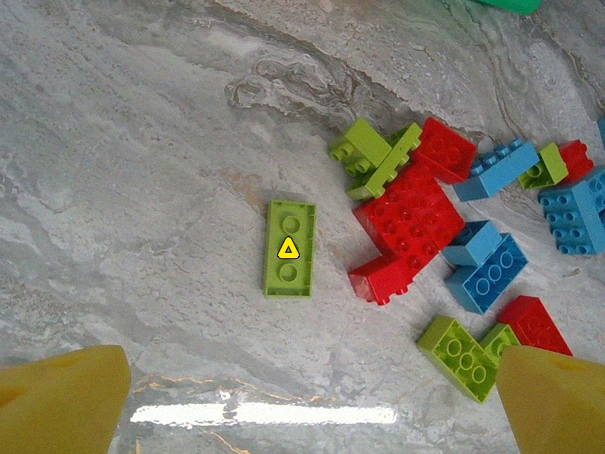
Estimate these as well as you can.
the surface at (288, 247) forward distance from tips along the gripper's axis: 15.2 cm
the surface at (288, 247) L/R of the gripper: left
